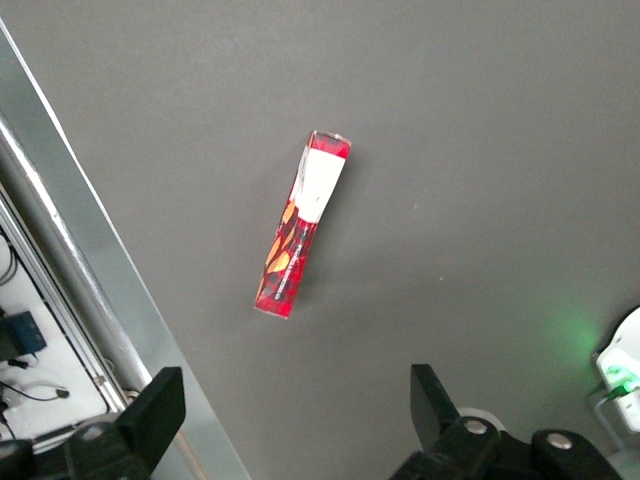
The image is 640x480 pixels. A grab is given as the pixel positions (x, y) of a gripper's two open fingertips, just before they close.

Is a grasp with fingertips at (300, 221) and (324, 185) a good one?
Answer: No

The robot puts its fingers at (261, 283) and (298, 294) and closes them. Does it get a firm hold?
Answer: No

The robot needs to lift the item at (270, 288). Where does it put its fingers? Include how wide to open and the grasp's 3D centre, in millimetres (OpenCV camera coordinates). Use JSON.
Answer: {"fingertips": [[283, 220], [321, 233]], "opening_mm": 46, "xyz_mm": [-23, -20, 440]}

